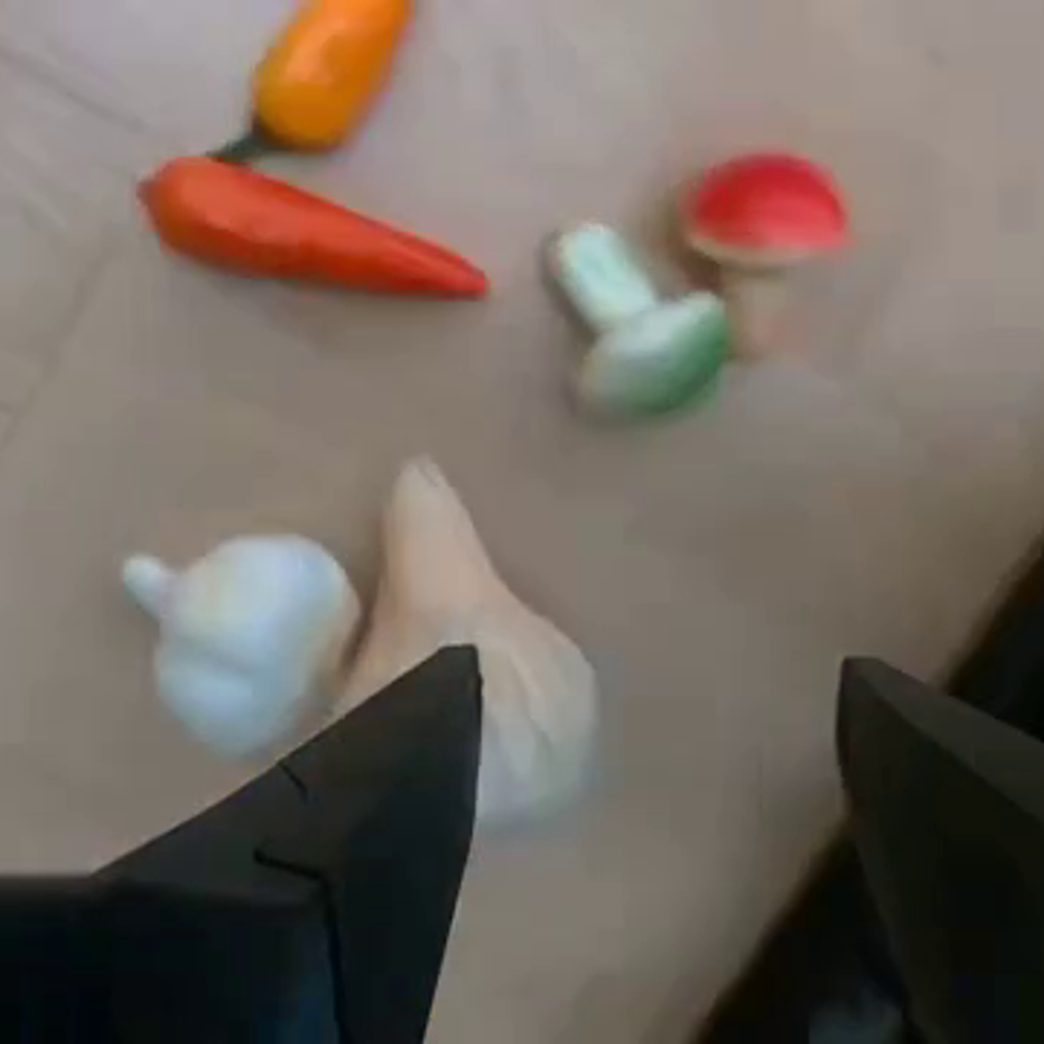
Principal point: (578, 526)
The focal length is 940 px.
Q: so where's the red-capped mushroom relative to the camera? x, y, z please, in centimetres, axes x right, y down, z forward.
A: (3.0, -5.0, 15.0)
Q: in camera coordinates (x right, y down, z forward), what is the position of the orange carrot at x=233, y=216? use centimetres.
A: (-5.2, -4.7, 14.1)
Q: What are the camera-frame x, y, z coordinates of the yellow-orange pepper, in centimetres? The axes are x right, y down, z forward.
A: (-3.8, -6.8, 14.0)
